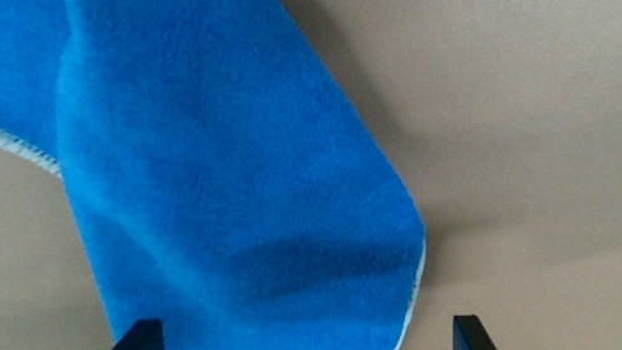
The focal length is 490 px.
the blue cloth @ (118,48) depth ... 14 cm
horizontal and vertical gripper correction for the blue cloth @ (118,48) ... left: 5 cm, up: 9 cm
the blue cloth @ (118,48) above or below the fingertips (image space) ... above
